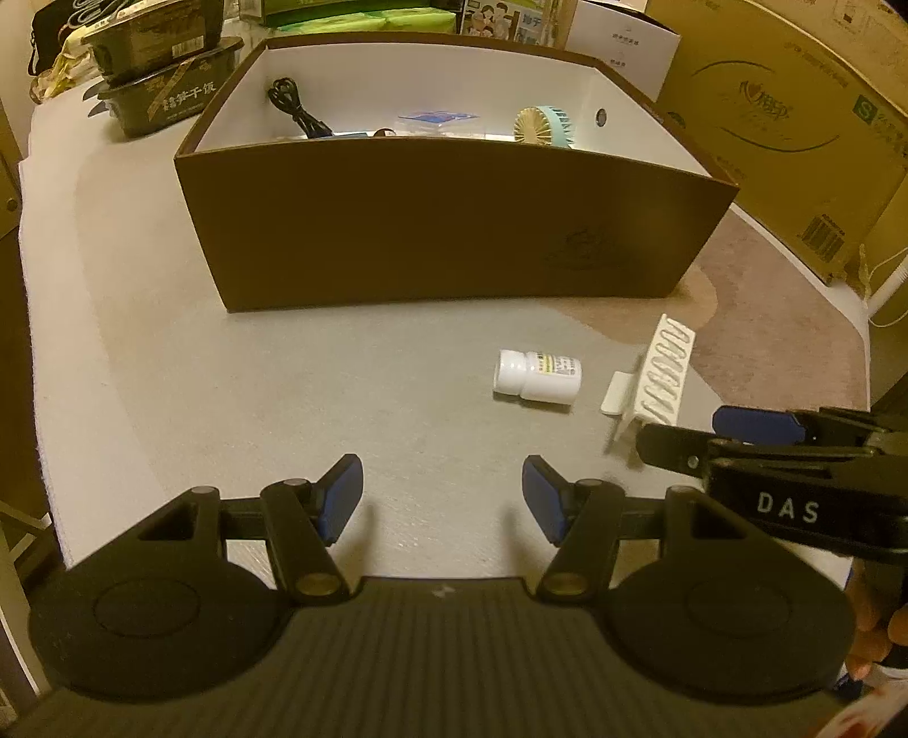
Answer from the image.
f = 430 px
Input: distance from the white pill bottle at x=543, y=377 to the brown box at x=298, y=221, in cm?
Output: 15.7
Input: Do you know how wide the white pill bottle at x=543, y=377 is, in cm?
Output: 2.7
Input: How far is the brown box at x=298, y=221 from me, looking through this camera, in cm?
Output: 20.5
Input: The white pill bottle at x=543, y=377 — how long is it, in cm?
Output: 4.9
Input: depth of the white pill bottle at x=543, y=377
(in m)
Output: 0.230
